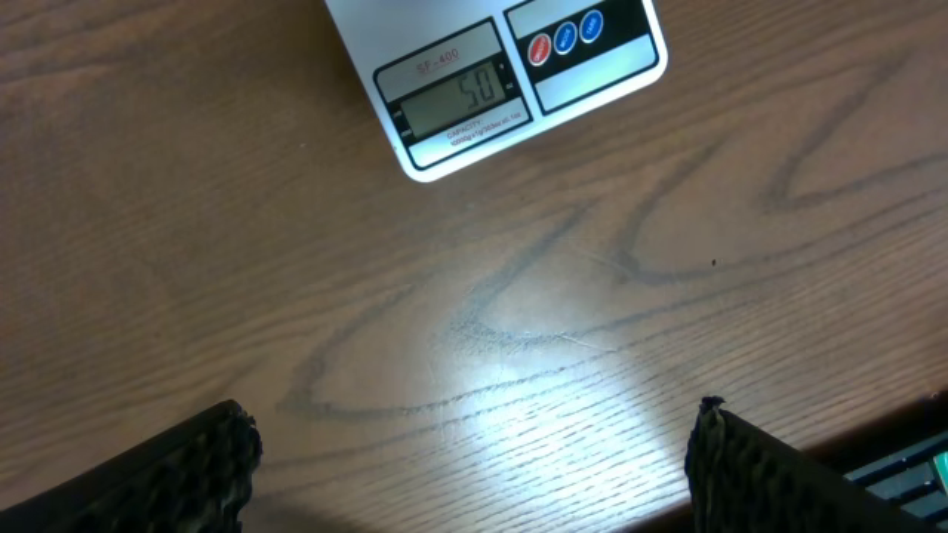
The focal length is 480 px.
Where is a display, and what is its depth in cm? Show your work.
Pixel: (468, 94)
Opposite edges: (407, 121), (498, 80)
Apparent size = √((498 - 407)² + (121 - 80)²) = 100 px
True size ≈ 5.1 cm
Depth = focal length · true size / apparent size = 480 · 5.1 / 100 = 24.5 cm
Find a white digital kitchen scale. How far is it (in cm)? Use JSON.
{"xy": [482, 68], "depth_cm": 24.6}
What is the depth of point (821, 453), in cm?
29.6
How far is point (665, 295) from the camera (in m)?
0.28
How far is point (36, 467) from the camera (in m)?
0.29
